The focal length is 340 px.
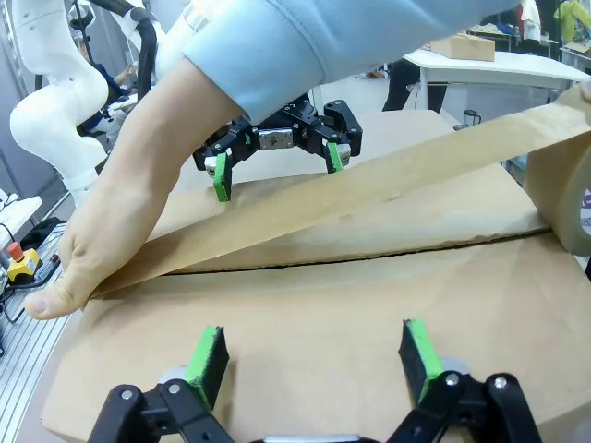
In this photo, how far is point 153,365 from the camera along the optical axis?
0.517ft

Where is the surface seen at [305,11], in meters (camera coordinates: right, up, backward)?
(0.010, 0.144, -0.187)

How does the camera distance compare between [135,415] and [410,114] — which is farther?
[410,114]

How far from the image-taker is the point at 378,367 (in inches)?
5.46

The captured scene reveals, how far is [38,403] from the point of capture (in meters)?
0.274

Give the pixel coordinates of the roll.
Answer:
(565, 185)

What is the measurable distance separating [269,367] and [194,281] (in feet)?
0.422

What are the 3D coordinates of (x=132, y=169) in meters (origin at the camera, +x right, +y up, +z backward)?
(-0.111, 0.044, -0.217)

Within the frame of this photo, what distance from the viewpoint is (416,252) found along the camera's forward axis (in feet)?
0.778

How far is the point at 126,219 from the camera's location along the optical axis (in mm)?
218

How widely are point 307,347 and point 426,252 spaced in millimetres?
129

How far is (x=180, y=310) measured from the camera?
0.762ft

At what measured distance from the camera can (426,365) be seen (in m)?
0.108

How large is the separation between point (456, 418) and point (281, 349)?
89 mm

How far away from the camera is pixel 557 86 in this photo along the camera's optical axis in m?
0.812

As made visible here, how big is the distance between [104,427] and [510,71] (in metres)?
1.264

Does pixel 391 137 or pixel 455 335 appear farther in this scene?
pixel 391 137

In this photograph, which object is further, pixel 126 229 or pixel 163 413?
pixel 126 229
